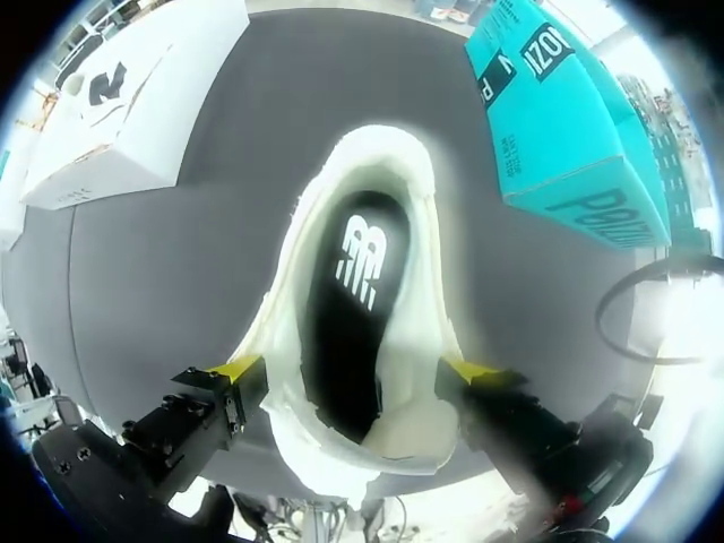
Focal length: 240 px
Determine whether the spot at pixel 463,450 is positioned at a distance of less than 400 millimetres from the camera. Reply YES or NO. -> YES
Determine whether the spot at pixel 462,347 is positioned at a distance of less than 100 millimetres from the camera. Reply YES or NO. -> NO
Determine whether the spot at pixel 458,289 is positioned at a distance of less than 300 millimetres from the camera. Reply YES or NO. -> YES
